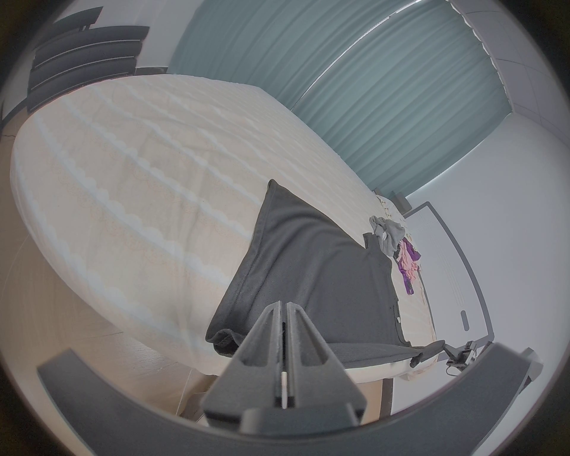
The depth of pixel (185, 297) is 5.3 inches.
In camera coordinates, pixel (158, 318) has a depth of 4.4 inches.
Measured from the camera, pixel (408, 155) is 54.4 inches away.
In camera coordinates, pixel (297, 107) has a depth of 52.1 inches.
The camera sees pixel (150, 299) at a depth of 4.4 inches.
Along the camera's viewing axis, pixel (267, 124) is 21.7 inches out.
